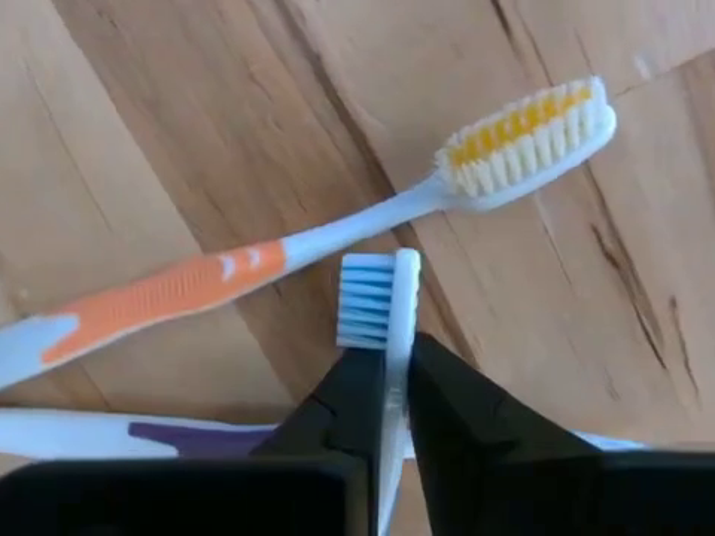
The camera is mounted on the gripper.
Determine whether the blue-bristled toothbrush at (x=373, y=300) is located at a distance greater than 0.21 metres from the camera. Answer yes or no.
No.
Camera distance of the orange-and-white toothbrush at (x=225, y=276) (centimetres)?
Depth: 9.3 centimetres.
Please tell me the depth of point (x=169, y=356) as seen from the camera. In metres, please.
Roughly 0.099 metres from the viewpoint.
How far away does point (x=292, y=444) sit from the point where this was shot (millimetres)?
Depth: 59 millimetres.
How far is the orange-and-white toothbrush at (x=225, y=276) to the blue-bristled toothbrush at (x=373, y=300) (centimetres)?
Around 2.9 centimetres.
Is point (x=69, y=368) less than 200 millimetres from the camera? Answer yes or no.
Yes.
